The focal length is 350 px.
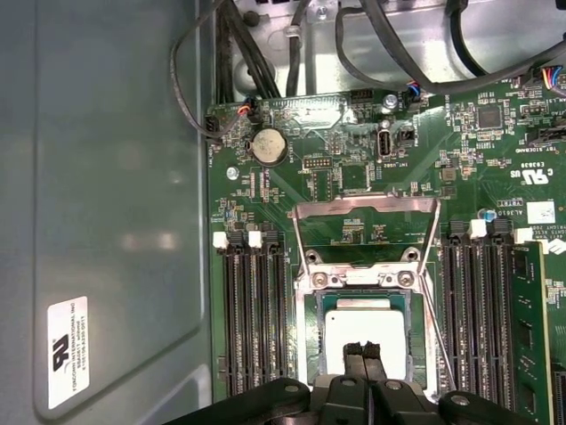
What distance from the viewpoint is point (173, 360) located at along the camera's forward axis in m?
0.17

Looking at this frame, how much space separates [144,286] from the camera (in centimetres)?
15.0

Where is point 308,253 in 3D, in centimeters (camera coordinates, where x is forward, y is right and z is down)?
(20.4, 1.5, 2.4)

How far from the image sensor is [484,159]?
0.628 ft

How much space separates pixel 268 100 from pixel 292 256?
3.73 inches

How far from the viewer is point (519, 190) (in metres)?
0.19

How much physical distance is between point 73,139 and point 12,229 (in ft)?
0.12

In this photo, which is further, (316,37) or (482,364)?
(316,37)

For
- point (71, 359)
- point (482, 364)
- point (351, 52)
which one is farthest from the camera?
point (351, 52)

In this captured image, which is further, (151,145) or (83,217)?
(151,145)

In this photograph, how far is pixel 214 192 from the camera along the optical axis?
21.7cm

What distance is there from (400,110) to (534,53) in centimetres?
8.5

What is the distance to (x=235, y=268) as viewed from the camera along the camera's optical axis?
21.0 centimetres

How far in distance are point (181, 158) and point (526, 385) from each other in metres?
0.21

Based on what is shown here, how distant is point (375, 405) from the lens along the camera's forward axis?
10.5cm

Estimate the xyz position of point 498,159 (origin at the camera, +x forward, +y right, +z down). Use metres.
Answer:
(0.190, 0.117, -0.029)

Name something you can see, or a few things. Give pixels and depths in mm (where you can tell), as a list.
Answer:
- thin wire locking lever (435, 330)
- cpu cover (333, 208)
- green motherboard (461, 142): 194 mm

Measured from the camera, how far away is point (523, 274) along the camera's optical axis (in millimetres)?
168
